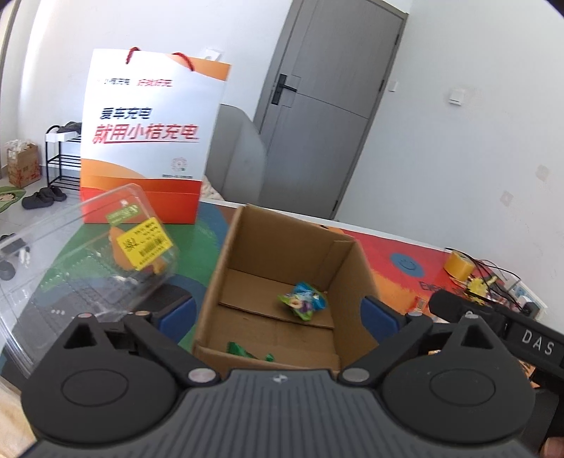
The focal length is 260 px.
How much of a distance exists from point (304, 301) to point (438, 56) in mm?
1688

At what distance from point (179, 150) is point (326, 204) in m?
1.919

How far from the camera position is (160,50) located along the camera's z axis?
52.04 inches

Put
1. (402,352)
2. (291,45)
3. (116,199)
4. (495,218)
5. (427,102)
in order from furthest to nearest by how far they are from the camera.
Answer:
(291,45) > (427,102) > (495,218) > (116,199) > (402,352)

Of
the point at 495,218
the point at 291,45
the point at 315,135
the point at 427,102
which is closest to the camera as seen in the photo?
the point at 495,218

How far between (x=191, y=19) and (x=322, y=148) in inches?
54.55

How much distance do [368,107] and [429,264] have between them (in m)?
1.622

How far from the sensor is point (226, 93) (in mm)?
1587

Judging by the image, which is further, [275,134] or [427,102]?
[275,134]

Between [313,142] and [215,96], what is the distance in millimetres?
1672

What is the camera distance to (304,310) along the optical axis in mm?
289

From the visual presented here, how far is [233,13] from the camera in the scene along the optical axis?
50.07 inches

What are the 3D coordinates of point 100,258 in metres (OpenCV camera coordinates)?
(-0.166, 0.021, 0.203)

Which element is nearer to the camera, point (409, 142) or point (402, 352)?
point (402, 352)

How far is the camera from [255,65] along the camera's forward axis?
1.508 meters

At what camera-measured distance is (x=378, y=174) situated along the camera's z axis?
1676mm

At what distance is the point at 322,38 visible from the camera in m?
1.447

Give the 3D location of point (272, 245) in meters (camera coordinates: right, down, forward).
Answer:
(-0.008, 0.012, 0.328)

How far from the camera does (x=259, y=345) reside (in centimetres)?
25.8

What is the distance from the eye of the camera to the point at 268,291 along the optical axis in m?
0.331

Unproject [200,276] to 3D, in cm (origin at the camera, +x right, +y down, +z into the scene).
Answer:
(-10.2, 5.2, 33.0)

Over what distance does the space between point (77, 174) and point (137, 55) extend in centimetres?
203.2

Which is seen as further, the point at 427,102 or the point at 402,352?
the point at 427,102
